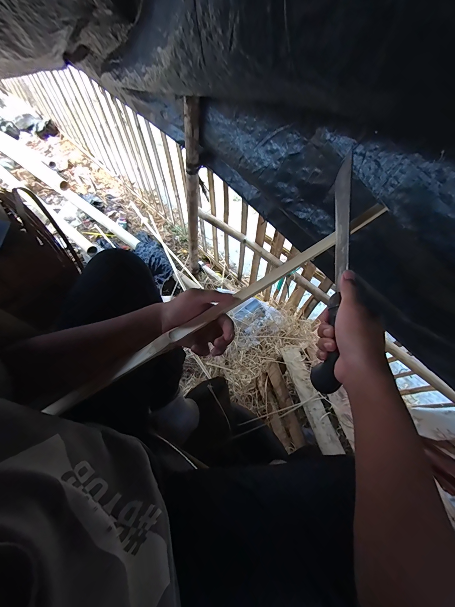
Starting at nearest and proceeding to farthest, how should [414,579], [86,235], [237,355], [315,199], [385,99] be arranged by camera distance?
[414,579] < [385,99] < [315,199] < [237,355] < [86,235]

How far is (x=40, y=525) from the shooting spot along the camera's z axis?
0.208 m

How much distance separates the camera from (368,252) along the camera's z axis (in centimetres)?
64.0

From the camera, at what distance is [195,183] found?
103.2 cm

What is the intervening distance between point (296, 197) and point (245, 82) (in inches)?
11.61

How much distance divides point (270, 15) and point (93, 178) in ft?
6.094

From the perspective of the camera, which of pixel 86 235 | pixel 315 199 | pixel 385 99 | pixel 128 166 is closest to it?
pixel 385 99

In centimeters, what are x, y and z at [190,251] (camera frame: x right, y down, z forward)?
(-19.5, -27.5, 136.4)

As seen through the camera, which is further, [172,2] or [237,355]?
[237,355]

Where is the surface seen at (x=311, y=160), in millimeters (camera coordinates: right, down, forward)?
(209, -352, 634)

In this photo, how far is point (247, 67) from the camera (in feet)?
1.499

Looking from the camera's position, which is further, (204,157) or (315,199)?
(204,157)

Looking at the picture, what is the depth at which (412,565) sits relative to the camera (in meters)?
0.219

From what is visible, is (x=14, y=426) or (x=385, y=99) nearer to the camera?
(x=14, y=426)

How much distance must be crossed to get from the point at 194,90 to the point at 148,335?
58.9cm

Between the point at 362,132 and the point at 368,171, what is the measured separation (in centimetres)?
7.4

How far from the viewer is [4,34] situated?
69.5 centimetres

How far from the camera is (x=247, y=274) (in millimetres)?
1545

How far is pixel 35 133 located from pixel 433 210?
103.72 inches

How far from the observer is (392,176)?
49.5 cm

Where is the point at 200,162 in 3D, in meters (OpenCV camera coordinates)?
(-0.100, -0.522, 0.953)

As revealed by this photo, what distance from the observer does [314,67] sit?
383 millimetres

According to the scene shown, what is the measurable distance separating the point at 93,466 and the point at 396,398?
0.376 meters
